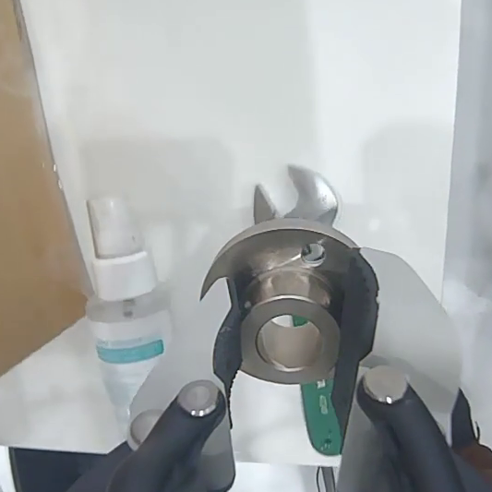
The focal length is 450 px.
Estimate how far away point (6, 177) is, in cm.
17.8
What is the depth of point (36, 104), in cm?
20.0
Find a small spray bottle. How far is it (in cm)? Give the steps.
Pixel: (126, 314)
Edges: (86, 314), (165, 293)
Size in pixels = sqrt((165 - 86)**2 + (314 - 293)**2) = 82 px
Real size ~ 3.6 cm
Depth = focal length * real size / size in pixels = 450 * 3.6 / 82 = 19.8 cm
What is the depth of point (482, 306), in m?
0.813
